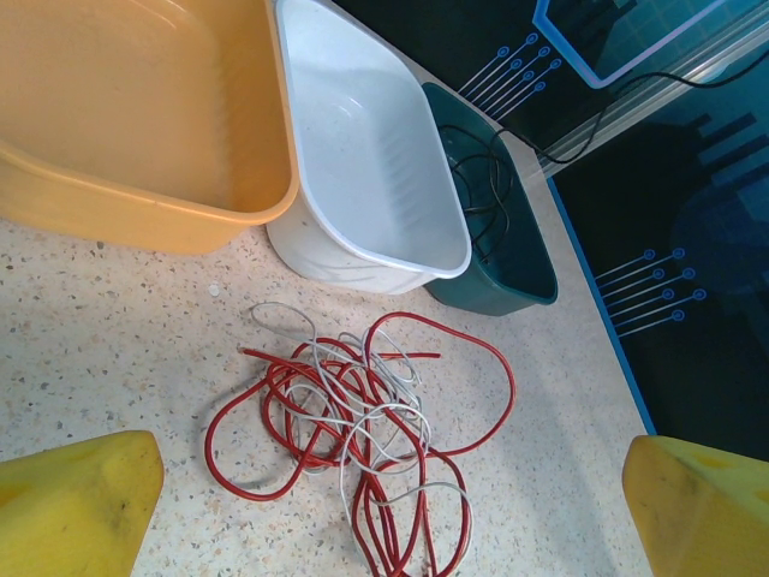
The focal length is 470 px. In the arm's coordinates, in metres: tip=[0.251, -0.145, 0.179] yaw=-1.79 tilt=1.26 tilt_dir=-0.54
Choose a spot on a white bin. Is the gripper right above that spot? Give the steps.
White bin: pixel (361, 259)
Where the gripper would land: (109, 548)
Offset right in the image ~ 0.072 m
Offset up in the image ~ 0.163 m
Image right, in the arm's axes = (cos(yaw), sin(yaw)) = (cos(-1.79), sin(-1.79)) = (-0.217, -0.976)
Image up, in the arm's axes = (-sin(yaw), cos(yaw)) = (0.976, -0.217)
Move = offset right * image right + offset up * image up = 0.072 * (-0.217, -0.976) + 0.163 * (0.976, -0.217) = (0.143, -0.106) m
Target = tip + move = (0.251, -0.145) + (0.143, -0.106) = (0.394, -0.251) m
Length of the move = sqrt(0.143**2 + (-0.106)**2) = 0.178 m
Lined up (within 0.02 m)? 0.178 >= 0.02, so no
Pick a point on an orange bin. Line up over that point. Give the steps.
Orange bin: pixel (144, 210)
Where the gripper would land: (109, 548)
Offset right in the image ~ -0.047 m (measured parallel to the ground, though from here the point appears right of the landing spot)
Offset up in the image ~ 0.122 m
Image right, in the arm's axes = (cos(yaw), sin(yaw)) = (cos(-1.79), sin(-1.79)) = (-0.217, -0.976)
Image up, in the arm's axes = (-sin(yaw), cos(yaw)) = (0.976, -0.217)
Move = offset right * image right + offset up * image up = -0.047 * (-0.217, -0.976) + 0.122 * (0.976, -0.217) = (0.129, 0.019) m
Target = tip + move = (0.251, -0.145) + (0.129, 0.019) = (0.380, -0.126) m
Length of the move = sqrt(0.129**2 + 0.019**2) = 0.130 m
Lined up before moving (within 0.02 m)? 0.130 >= 0.02, so no
